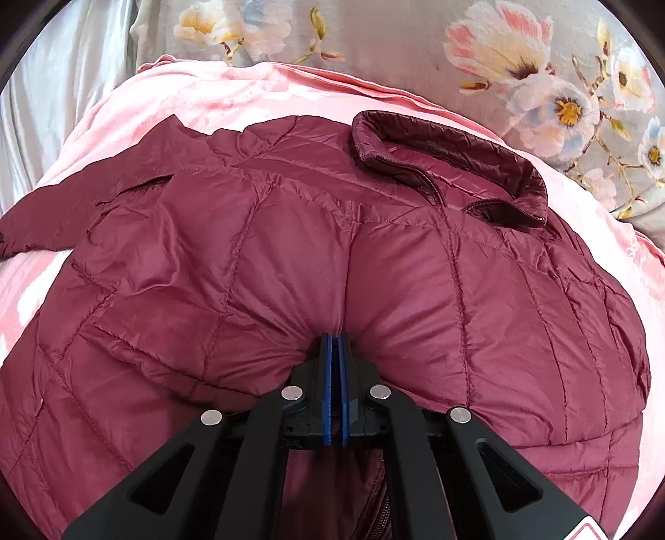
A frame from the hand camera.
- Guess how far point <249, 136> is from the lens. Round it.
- approx. 24cm
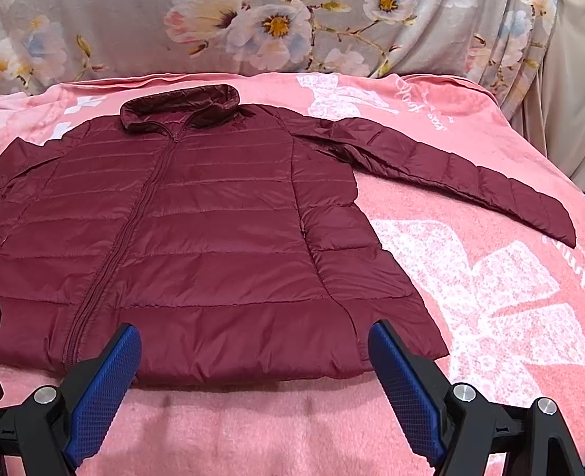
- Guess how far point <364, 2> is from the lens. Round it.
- approx. 66cm
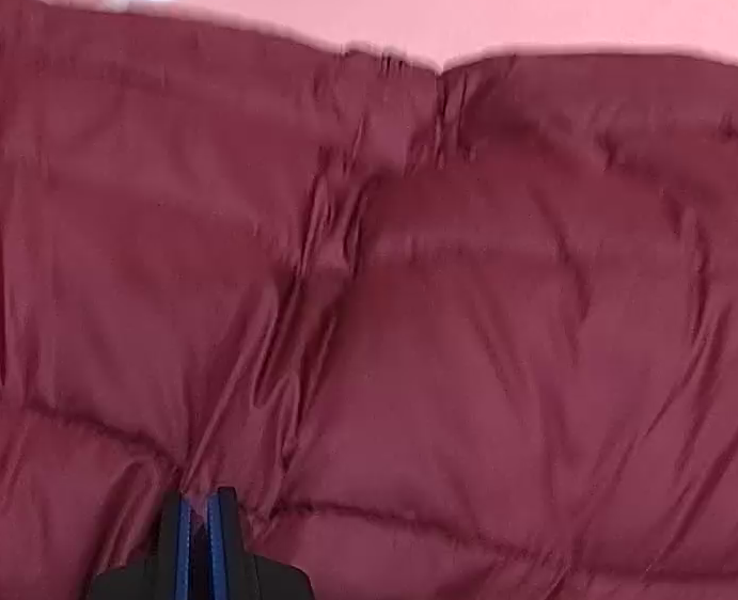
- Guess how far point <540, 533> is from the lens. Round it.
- approx. 12cm
